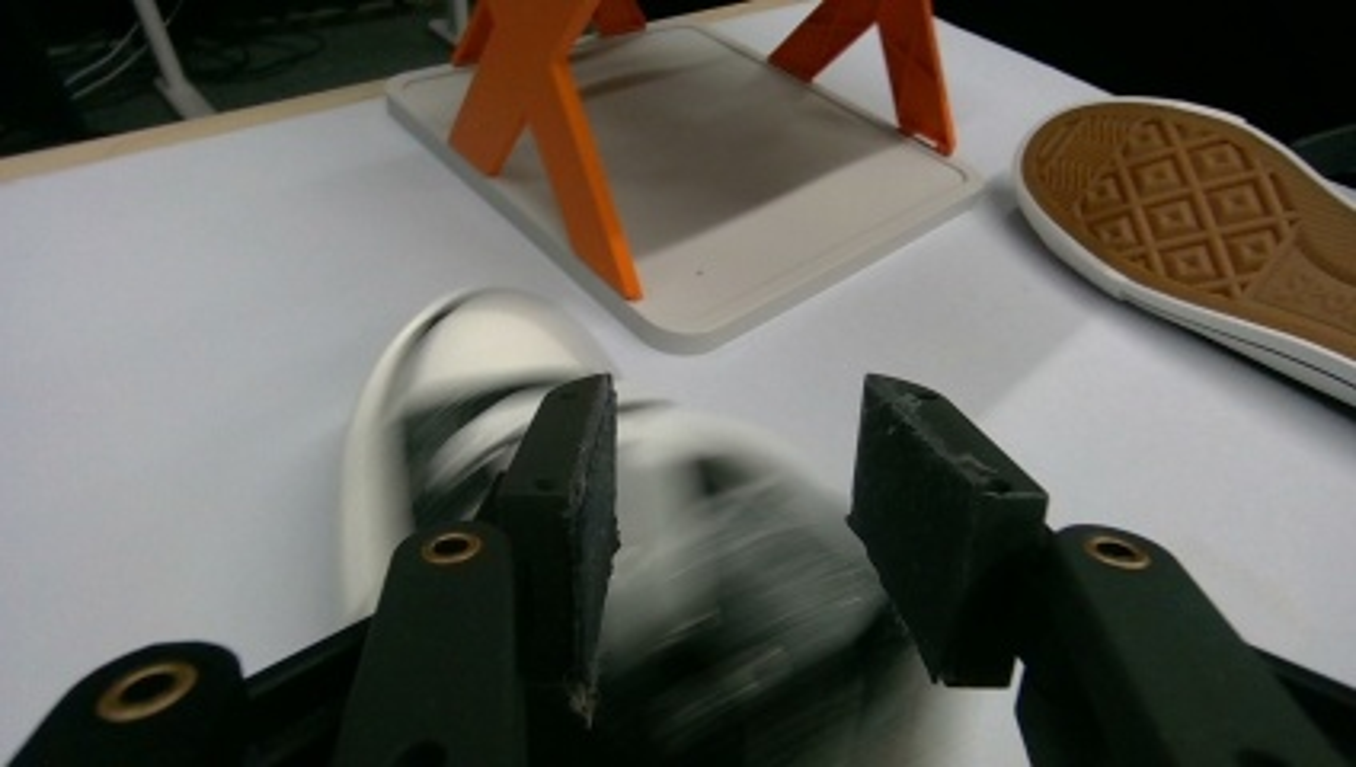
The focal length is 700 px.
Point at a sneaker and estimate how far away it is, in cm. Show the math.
Pixel: (1184, 212)
Opposite edges: (1168, 317), (1255, 128)
Span in the image = √((1255 - 1168)² + (317 - 128)²) = 208 px
Physical span ≈ 9.4 cm
Depth = focal length · physical span / span in the image = 700 · 9.4 / 208 = 31.6 cm
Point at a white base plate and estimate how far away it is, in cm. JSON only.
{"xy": [775, 186], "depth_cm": 35.9}
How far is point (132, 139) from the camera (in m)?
0.34
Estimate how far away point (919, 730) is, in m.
0.18
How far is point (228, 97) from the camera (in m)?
1.64
